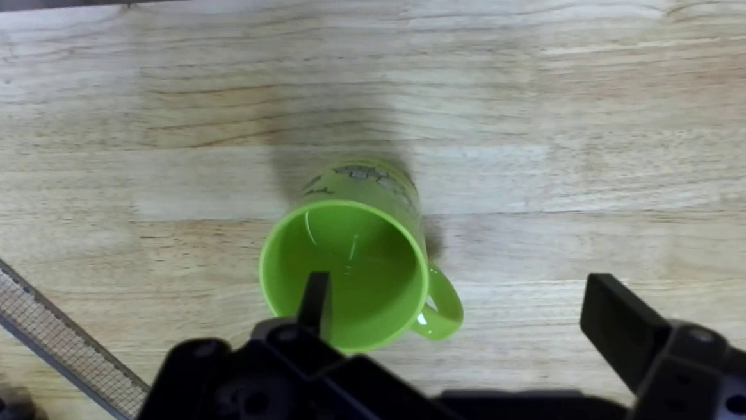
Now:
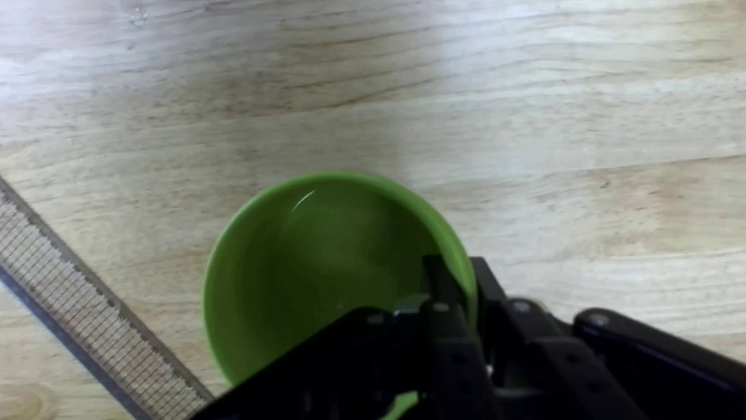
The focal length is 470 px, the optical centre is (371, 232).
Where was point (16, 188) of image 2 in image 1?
out of view
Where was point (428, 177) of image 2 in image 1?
[277, 210]
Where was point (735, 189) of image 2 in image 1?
[525, 238]
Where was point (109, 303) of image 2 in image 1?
[25, 290]
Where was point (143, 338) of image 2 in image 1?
[56, 317]
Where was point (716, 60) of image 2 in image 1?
[517, 133]
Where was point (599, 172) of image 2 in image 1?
hidden
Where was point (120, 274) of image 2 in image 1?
[31, 268]
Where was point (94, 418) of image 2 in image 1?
[28, 369]
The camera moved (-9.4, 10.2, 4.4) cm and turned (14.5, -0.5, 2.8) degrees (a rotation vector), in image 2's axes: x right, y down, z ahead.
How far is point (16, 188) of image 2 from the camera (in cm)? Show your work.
Match in image 1: out of view, so can't triangulate
Estimated depth ≈ 29.1 cm
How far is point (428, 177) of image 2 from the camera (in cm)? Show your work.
Match in image 1: (277, 210)
Lens distortion: small
Without the rotation = (277, 210) rotated by (-14.5, 0.5, -2.8) degrees = (281, 335)
Disparity in y = 335 - 177 = 158 px
Pixels from centre = 335 - 232 = 103 px
Depth = (focal length × move down - pixels from centre × move ahead) / disparity = (470 × 10.2 - 103 × 4.4) / 158 = (4794 - 453.2) / 158 = 4340.8 / 158 = 27.5 cm
